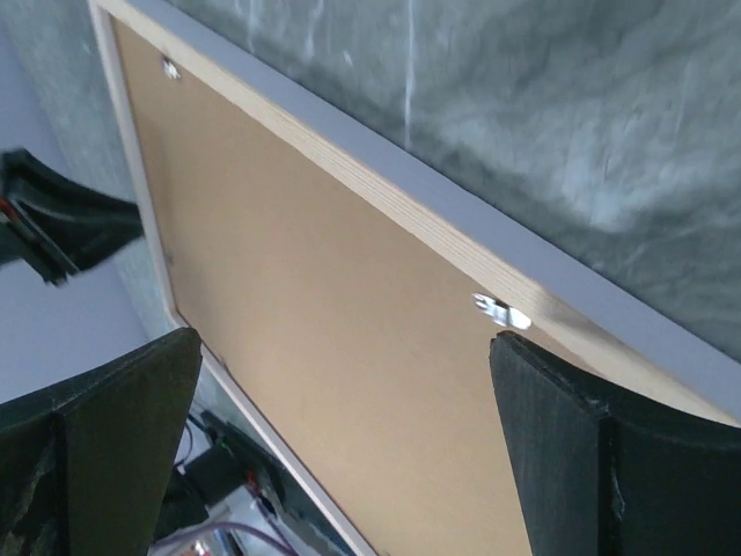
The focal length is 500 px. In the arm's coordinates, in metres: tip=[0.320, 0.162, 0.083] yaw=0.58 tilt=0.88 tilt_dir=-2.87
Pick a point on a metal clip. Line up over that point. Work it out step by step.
Metal clip: at (507, 317)
Where the gripper would land: (468, 266)
Gap right in the picture ≈ 0.016 m
Gap up in the picture ≈ -0.016 m
Picture right, in the arm's axes = (cos(yaw), sin(yaw)) = (cos(0.58), sin(0.58)) = (0.836, 0.548)
Picture up, in the arm's axes = (-sin(yaw), cos(yaw)) = (-0.548, 0.836)
Move = gap right · picture right + gap up · picture up = 0.016 · (0.836, 0.548) + (-0.016) · (-0.548, 0.836) = (0.022, -0.005) m
New position = tip + move = (0.320, 0.162) + (0.022, -0.005) = (0.342, 0.157) m
Distance to move = √(0.022² + (-0.005)²) = 0.023 m
Lined up already (within 0.02 m)? 0.023 ≥ 0.02, so no
